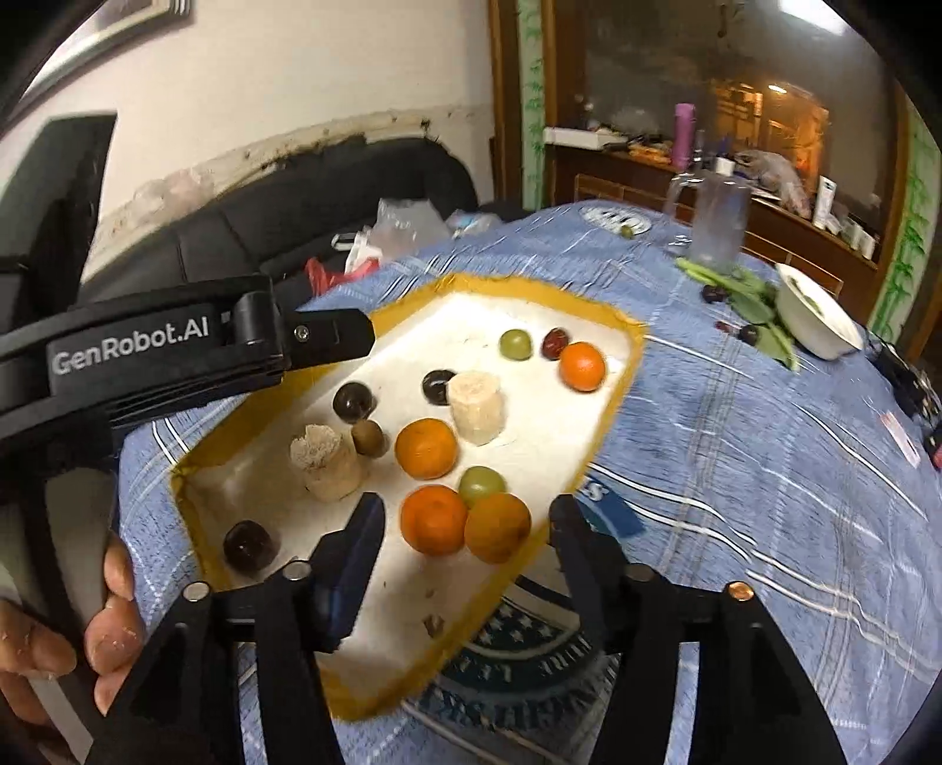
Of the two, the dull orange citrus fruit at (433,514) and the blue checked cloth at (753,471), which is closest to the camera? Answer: the dull orange citrus fruit
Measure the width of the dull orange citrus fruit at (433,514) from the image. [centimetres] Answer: 3.1 centimetres
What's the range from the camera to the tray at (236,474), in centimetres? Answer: 20.8 centimetres
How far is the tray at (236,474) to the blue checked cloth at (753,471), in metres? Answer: 0.356 metres
